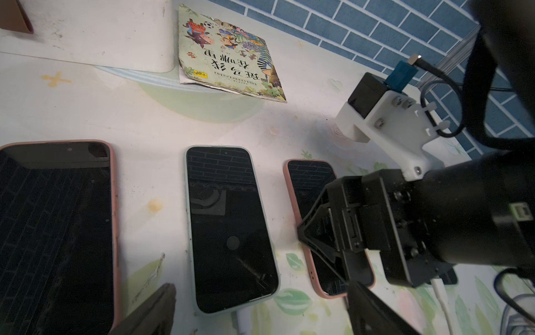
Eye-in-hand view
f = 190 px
Tell me how to nudge the arm so it's aiming right at the white plug at [243, 318]. Report lengths in inches. Round it. Answer: 1 left / 3 down
Please report the distance between the lens and the white plug at [243, 318]. Report lengths in inches. Round it. Digits only. Answer: 6
